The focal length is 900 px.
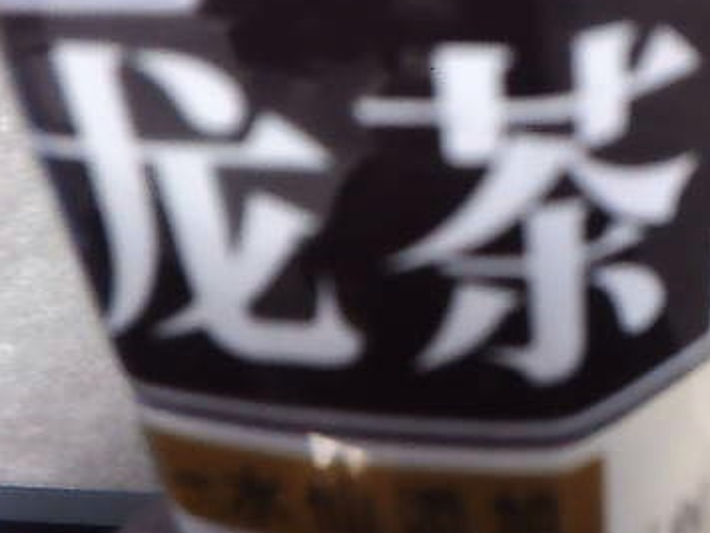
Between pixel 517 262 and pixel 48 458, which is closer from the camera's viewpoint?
pixel 517 262

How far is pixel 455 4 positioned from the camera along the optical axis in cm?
4.3

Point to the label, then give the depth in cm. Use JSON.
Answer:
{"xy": [423, 194], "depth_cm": 4.8}

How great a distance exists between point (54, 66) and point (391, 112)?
1.9 cm

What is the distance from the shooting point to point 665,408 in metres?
0.06

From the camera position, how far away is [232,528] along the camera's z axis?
6.4cm

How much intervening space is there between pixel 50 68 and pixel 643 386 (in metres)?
0.04

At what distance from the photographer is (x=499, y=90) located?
4.5cm

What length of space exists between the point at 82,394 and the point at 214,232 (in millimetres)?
221

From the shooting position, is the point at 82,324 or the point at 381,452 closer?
the point at 381,452

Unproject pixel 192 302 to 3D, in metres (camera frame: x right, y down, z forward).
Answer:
(-0.010, 0.002, 0.056)

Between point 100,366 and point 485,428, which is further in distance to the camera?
point 100,366

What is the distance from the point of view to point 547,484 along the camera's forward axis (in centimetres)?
5.6

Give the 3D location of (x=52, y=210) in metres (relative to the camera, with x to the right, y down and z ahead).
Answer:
(-0.108, -0.021, 0.345)

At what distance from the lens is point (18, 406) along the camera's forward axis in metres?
0.26

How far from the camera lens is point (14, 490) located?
23.4 cm

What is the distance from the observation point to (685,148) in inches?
1.94

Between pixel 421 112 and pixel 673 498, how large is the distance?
0.113 ft
